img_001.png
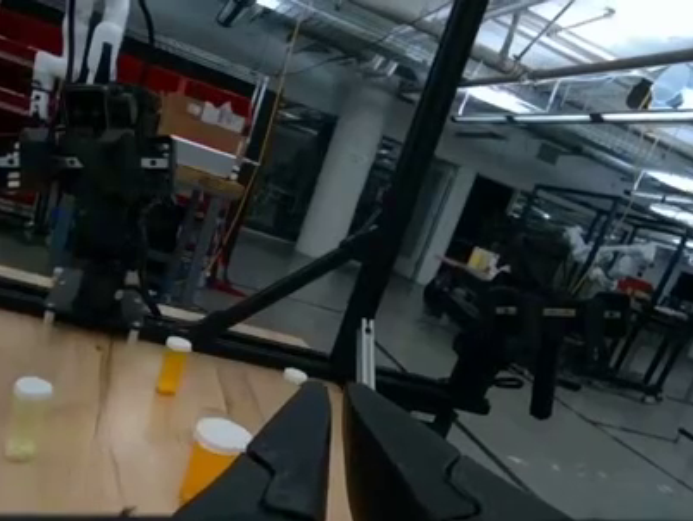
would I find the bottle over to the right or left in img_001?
left
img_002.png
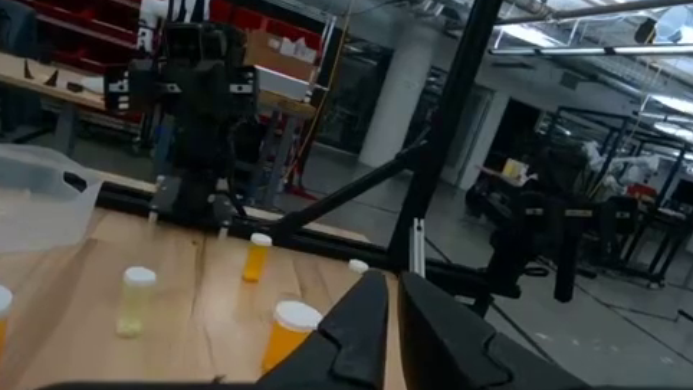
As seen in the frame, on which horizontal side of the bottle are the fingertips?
right
